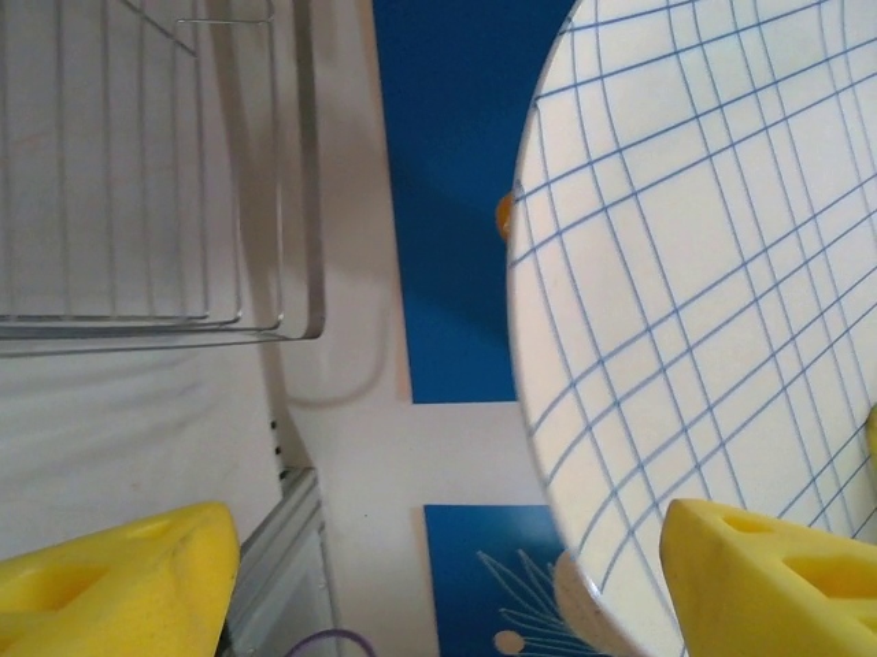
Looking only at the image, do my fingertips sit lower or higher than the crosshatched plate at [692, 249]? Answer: lower
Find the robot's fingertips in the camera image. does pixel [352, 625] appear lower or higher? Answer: lower
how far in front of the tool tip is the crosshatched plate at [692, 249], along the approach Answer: 8.7 centimeters
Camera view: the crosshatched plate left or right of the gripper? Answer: right
